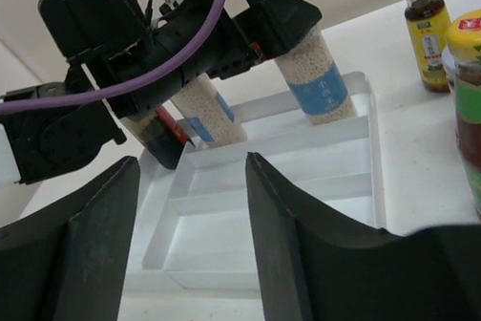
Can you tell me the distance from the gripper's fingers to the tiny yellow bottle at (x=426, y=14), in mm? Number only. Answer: 336
